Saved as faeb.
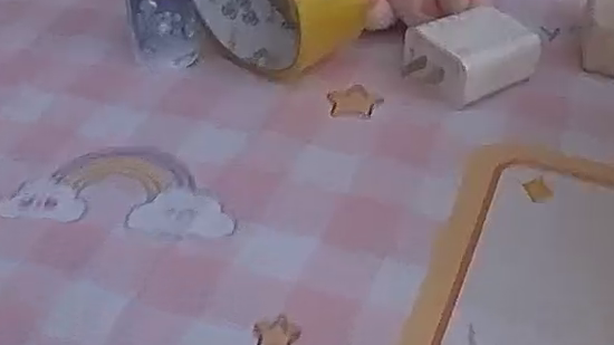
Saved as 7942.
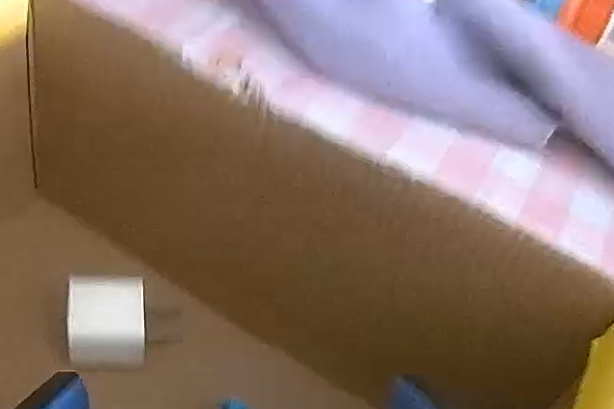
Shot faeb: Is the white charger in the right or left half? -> right
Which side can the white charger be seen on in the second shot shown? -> left
